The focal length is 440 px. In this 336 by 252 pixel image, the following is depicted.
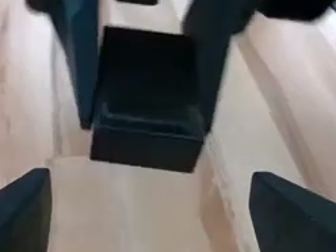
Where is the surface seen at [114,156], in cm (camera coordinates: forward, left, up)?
(13.8, 1.7, -1.0)

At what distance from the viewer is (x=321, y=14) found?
0.218m

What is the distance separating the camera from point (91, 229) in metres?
0.199

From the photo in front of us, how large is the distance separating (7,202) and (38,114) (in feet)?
0.571

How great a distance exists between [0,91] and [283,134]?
170 mm

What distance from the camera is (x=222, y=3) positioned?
162 mm

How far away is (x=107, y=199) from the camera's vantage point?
21.2cm

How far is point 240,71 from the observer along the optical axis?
0.299 metres

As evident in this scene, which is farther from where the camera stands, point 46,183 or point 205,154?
point 205,154

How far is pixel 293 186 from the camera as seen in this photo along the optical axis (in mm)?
100

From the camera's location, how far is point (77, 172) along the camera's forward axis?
0.222 m

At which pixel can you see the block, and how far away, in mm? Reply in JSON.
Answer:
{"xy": [148, 97], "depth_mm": 142}

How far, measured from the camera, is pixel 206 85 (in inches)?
6.09

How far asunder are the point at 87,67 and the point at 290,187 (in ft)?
0.260

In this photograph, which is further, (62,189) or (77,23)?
(62,189)

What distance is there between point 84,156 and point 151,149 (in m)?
0.102

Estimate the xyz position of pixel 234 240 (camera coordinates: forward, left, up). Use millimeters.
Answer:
(204, -29, -52)
